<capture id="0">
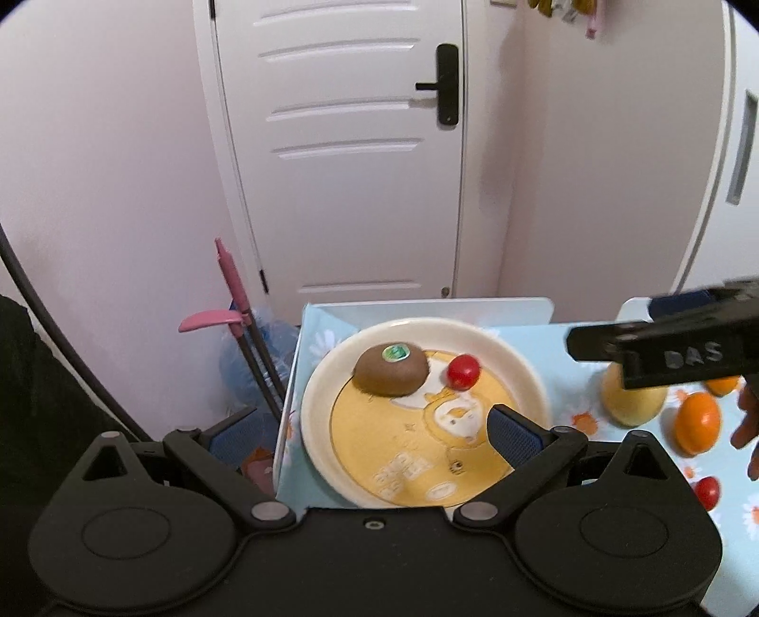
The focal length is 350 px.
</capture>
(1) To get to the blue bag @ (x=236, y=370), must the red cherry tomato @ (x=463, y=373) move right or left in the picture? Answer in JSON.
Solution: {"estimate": "left"}
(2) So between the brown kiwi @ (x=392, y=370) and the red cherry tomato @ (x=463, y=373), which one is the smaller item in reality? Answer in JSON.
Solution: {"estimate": "red cherry tomato"}
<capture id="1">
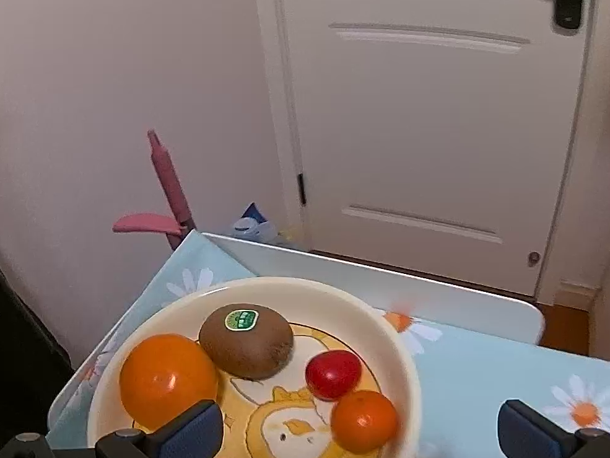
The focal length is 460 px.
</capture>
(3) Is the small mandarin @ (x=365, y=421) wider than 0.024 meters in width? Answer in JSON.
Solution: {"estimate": true}
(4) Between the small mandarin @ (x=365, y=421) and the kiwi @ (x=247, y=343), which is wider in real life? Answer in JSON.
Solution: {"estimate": "kiwi"}
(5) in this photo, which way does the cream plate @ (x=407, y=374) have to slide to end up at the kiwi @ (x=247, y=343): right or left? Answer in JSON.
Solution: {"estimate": "left"}
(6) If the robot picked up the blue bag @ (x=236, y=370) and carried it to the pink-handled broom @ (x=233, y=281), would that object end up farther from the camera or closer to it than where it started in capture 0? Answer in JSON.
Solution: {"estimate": "closer"}
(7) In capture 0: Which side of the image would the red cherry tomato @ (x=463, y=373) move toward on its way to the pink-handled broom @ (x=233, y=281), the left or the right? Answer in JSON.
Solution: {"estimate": "left"}
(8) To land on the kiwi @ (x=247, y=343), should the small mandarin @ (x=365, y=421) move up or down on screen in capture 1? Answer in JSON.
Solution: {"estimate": "up"}
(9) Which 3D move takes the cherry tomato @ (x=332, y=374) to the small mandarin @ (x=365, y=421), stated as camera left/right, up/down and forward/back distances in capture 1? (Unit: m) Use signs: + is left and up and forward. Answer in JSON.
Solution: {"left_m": -0.018, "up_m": -0.020, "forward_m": -0.030}
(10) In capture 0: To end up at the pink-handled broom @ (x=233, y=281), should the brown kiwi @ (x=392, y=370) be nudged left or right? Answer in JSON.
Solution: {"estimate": "left"}
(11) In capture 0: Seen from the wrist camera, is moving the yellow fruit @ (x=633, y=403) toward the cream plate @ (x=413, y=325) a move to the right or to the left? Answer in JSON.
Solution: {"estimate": "left"}
